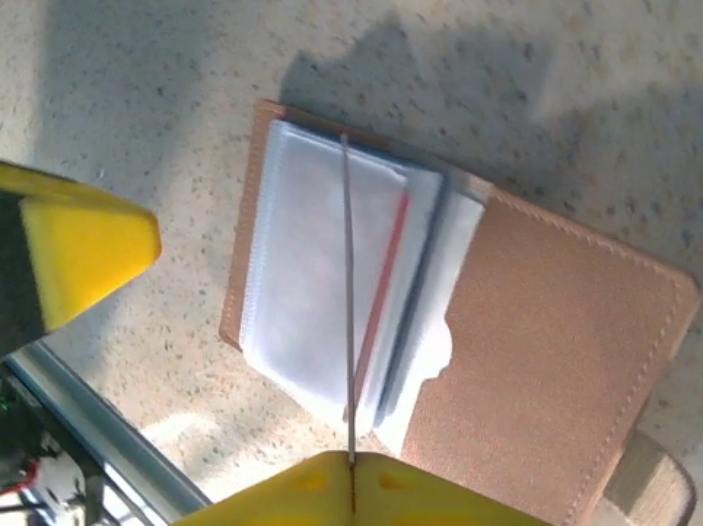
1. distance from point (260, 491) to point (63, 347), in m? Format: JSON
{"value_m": 0.347}
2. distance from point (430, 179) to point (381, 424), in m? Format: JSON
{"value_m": 0.086}
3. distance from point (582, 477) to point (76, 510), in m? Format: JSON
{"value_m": 0.366}
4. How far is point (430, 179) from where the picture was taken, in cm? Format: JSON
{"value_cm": 16.6}
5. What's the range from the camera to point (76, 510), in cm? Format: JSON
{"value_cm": 38.5}
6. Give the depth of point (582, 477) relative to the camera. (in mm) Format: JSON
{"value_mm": 140}
